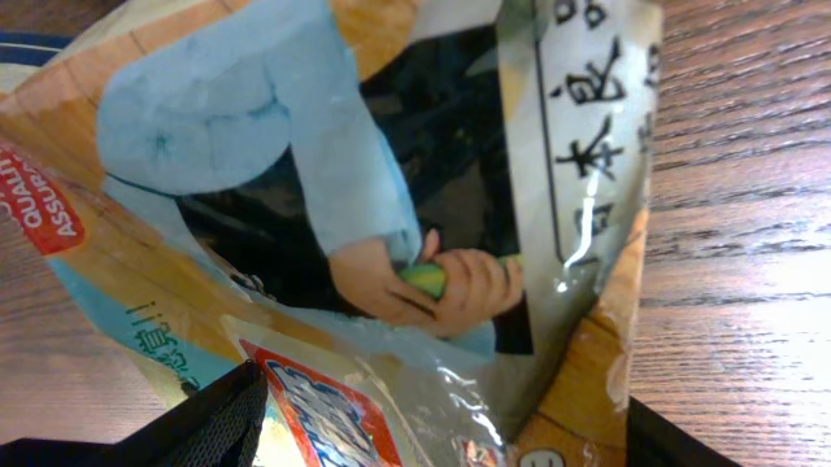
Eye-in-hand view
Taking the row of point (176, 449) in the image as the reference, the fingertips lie above it.
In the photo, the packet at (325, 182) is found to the left of the gripper.
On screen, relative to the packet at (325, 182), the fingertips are lower.
